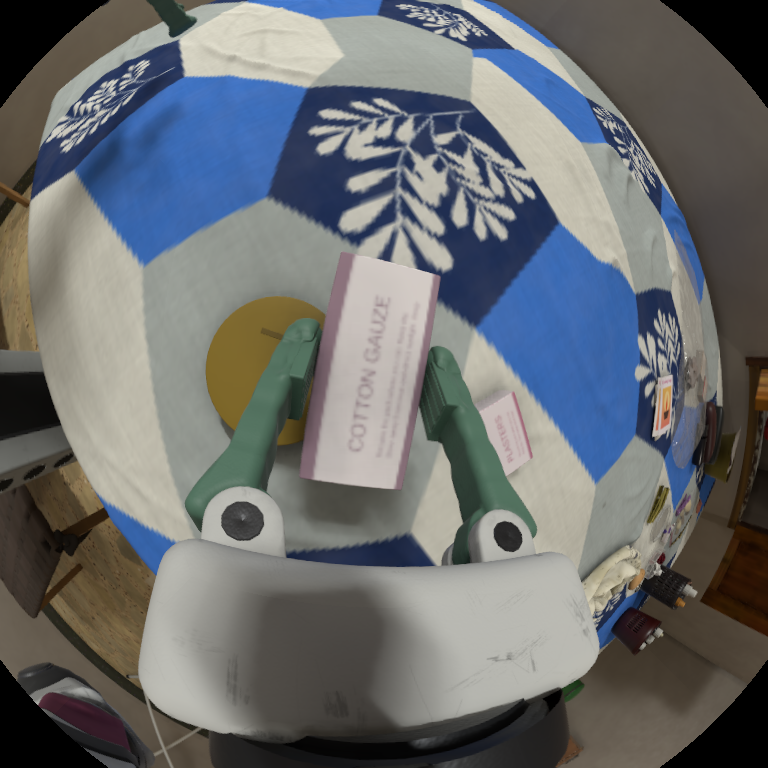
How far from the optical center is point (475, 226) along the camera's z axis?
21.3 centimetres

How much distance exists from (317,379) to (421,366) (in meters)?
0.047

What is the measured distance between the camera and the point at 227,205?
17.0 cm

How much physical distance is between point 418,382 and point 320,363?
4.4cm

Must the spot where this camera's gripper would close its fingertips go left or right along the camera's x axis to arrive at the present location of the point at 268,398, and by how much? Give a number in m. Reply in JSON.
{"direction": "left", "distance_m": 0.030}

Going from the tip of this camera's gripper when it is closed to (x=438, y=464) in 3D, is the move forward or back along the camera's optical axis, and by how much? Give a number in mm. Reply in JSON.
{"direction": "forward", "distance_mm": 79}

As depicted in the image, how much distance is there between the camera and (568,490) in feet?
0.812

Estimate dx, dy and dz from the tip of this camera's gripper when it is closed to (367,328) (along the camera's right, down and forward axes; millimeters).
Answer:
(-1, -13, -12)

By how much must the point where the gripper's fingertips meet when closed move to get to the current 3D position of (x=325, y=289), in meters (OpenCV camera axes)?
(-0.035, -0.056, 0.056)

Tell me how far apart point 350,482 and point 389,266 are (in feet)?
0.330

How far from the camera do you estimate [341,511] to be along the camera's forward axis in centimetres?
20.0

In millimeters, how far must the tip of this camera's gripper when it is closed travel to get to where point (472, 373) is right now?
111

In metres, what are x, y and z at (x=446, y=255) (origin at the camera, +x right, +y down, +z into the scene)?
(0.050, -0.103, 0.208)

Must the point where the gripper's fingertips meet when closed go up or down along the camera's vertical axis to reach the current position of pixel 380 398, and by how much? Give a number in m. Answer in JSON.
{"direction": "down", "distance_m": 0.018}

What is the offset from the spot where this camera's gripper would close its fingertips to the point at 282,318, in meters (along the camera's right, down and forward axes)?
(-0.055, -0.029, 0.028)

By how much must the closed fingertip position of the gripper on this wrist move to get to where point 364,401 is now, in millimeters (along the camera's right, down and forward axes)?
(-2, 19, -11)

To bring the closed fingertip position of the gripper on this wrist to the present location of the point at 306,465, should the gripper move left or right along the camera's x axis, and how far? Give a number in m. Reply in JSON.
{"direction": "left", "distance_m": 0.028}

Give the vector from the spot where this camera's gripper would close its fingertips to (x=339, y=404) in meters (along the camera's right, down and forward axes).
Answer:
(-0.013, 0.020, -0.013)

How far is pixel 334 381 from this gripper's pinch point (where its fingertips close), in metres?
0.023

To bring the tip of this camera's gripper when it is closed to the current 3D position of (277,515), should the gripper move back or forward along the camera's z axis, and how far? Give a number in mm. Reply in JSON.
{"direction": "back", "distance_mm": 82}
